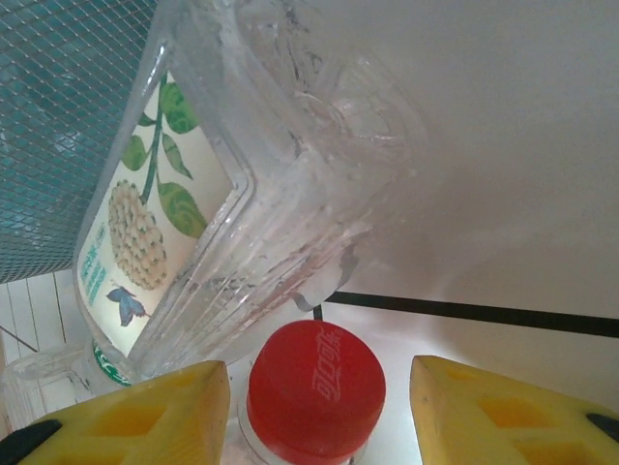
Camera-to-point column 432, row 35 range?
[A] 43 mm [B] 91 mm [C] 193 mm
B

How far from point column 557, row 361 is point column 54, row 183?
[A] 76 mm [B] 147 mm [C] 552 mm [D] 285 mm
B

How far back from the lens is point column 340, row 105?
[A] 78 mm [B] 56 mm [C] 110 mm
C

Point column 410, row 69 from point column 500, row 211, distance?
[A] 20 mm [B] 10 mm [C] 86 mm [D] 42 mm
D

